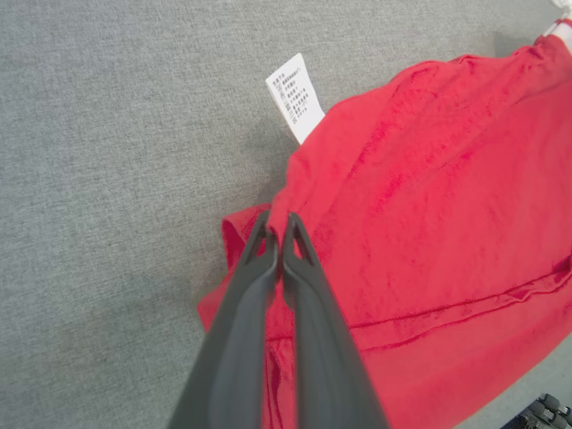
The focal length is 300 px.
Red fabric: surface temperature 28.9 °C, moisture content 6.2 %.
Input: i need the depth for the surface at (450, 223)
Use m.
Output: 0.204 m.
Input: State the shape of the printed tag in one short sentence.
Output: The tag is a rectangular strip.
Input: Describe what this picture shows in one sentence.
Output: A dark two-fingered gripper is reaching over a crumpled red piece of fabric with a white printed tag, lying on a grey textured surface.
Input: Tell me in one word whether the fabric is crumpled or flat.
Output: Crumpled
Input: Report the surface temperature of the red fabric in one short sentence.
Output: The red fabric's surface temperature is 28.9 °C.
Input: Judging from the image, how far is the surface at (571, 29) from the surface at (37, 161)? Use m.
Output: 0.341 m.
